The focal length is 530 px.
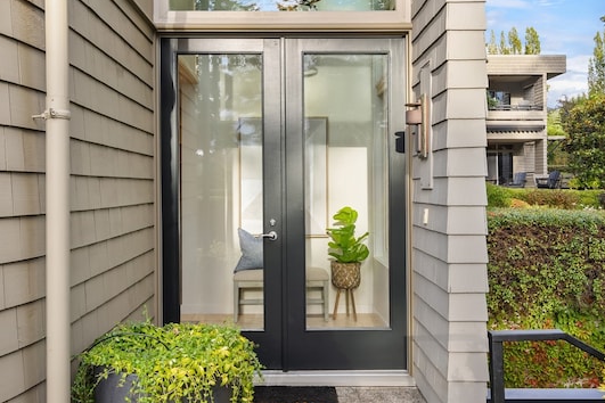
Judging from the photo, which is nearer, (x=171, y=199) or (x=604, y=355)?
(x=604, y=355)

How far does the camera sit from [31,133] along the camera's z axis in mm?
1812

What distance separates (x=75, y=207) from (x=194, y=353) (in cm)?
77

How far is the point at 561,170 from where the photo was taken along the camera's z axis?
71.2 feet

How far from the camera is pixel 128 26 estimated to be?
2874 millimetres

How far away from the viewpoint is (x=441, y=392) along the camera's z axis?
2.79 metres

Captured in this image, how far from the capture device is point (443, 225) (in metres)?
2.74

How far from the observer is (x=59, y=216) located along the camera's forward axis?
6.02 feet

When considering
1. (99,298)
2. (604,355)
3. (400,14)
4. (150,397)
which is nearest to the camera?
(604,355)

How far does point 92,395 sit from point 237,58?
235 cm

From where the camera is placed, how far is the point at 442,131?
9.13 feet

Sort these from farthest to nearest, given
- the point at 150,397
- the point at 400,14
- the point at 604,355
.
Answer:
the point at 400,14
the point at 150,397
the point at 604,355

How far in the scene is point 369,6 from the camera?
3.56 metres

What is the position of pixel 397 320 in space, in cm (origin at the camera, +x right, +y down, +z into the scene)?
(63, 79, 352)

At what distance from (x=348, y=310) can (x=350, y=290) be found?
13 centimetres

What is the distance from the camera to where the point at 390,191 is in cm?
355

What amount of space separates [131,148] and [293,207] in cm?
113

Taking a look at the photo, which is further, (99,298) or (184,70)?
(184,70)

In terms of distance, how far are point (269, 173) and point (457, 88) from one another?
4.56ft

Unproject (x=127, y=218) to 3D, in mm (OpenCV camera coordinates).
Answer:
(-954, 90, 2848)

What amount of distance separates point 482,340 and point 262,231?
5.13ft

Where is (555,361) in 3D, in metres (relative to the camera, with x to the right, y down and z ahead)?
(1.87, 1.18, 3.94)
